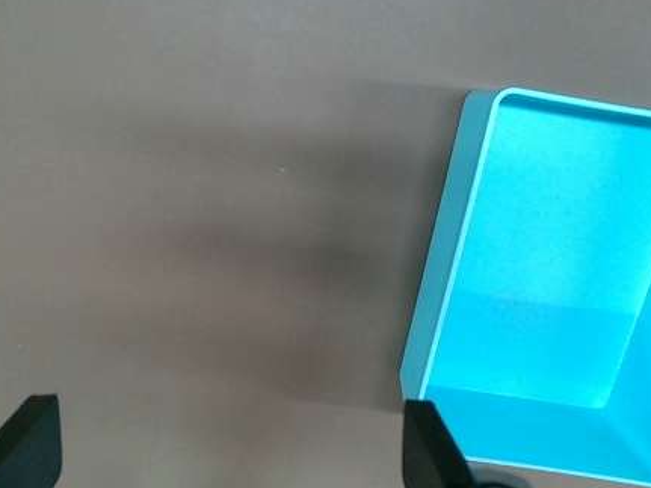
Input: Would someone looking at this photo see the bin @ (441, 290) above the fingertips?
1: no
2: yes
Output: 2: yes
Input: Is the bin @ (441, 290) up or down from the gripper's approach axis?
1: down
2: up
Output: 1: down
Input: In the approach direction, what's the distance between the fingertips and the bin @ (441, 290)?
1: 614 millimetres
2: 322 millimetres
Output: 2: 322 millimetres
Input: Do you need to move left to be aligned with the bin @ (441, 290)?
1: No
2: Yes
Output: 1: No
